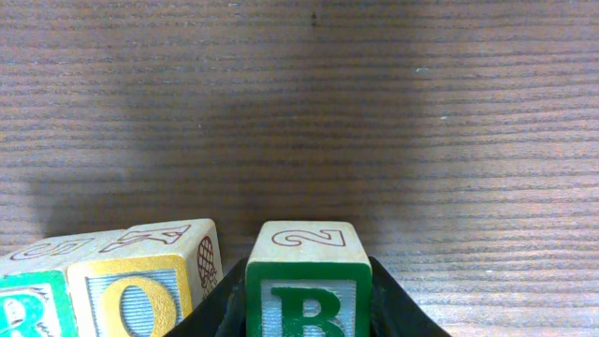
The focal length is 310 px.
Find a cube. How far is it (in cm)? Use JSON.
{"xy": [309, 271], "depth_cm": 7.1}
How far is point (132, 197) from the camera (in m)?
0.102
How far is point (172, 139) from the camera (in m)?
0.100
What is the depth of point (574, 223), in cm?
10.8
